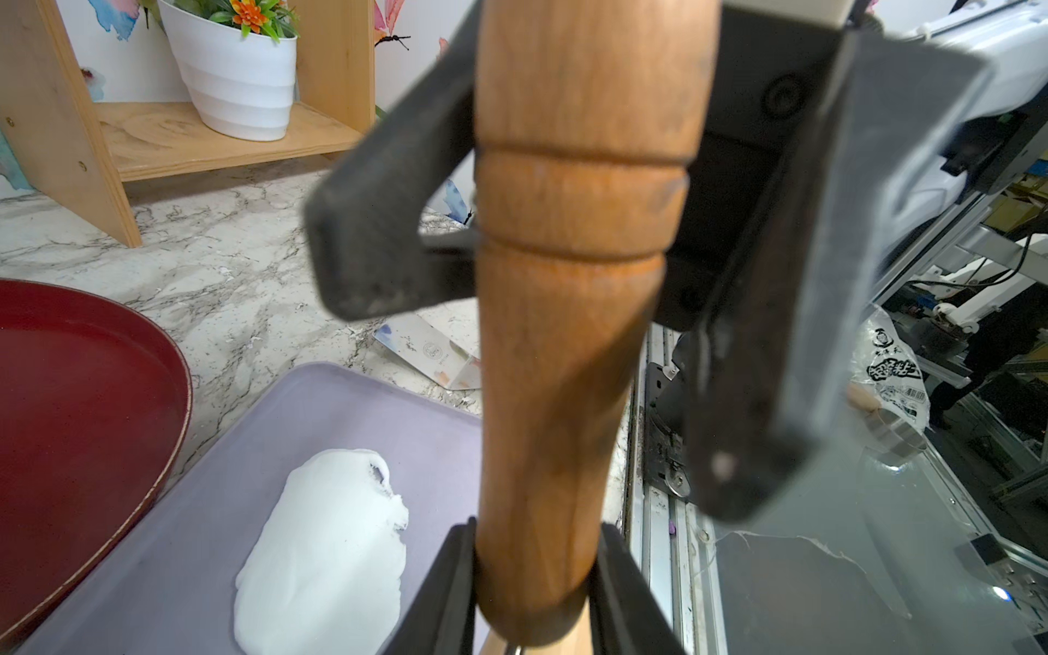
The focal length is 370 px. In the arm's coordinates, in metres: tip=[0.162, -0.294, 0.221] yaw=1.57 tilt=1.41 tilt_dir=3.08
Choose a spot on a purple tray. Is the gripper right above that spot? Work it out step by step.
Purple tray: pixel (150, 603)
Going straight down, the gripper lands at: (529, 541)
Gap right in the image ≈ -0.160 m
Gap up in the image ≈ 0.036 m (measured parallel to the ground, though from here the point appears below the landing spot)
Image right, in the arm's axes = (cos(yaw), sin(yaw)) = (cos(1.57), sin(1.57)) = (0.001, 1.000)
Image up, in the arm's axes = (-sin(yaw), cos(yaw)) = (-1.000, 0.001)
Move = gap right · image right + gap up · image up = -0.160 · (0.001, 1.000) + 0.036 · (-1.000, 0.001) = (-0.036, -0.160) m
New position = tip + move = (0.162, -0.294) + (-0.036, -0.160) = (0.126, -0.454) m
Distance to move = √((-0.036)² + (-0.160)²) = 0.164 m
Lined up (within 0.02 m)? 0.164 ≥ 0.02, so no
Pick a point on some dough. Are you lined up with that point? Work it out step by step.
Dough: pixel (318, 578)
Going straight down, the gripper lands at: (529, 541)
Gap right in the image ≈ -0.079 m
Gap up in the image ≈ 0.059 m (measured parallel to the ground, though from here the point appears below the landing spot)
Image right, in the arm's axes = (cos(yaw), sin(yaw)) = (cos(1.57), sin(1.57)) = (0.001, 1.000)
Image up, in the arm's axes = (-sin(yaw), cos(yaw)) = (-1.000, 0.001)
Move = gap right · image right + gap up · image up = -0.079 · (0.001, 1.000) + 0.059 · (-1.000, 0.001) = (-0.059, -0.079) m
New position = tip + move = (0.162, -0.294) + (-0.059, -0.079) = (0.103, -0.373) m
Distance to move = √((-0.059)² + (-0.079)²) = 0.099 m
Lined up (within 0.02 m)? 0.099 ≥ 0.02, so no
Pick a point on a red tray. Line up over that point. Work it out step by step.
Red tray: pixel (96, 389)
Going straight down, the gripper lands at: (529, 541)
Gap right in the image ≈ -0.277 m
Gap up in the image ≈ 0.152 m
Image right, in the arm's axes = (cos(yaw), sin(yaw)) = (cos(1.57), sin(1.57)) = (0.001, 1.000)
Image up, in the arm's axes = (-sin(yaw), cos(yaw)) = (-1.000, 0.001)
Move = gap right · image right + gap up · image up = -0.277 · (0.001, 1.000) + 0.152 · (-1.000, 0.001) = (-0.152, -0.277) m
New position = tip + move = (0.162, -0.294) + (-0.152, -0.277) = (0.010, -0.571) m
Distance to move = √((-0.152)² + (-0.277)²) = 0.316 m
Lined up before the move (within 0.02 m)? 0.316 ≥ 0.02, so no
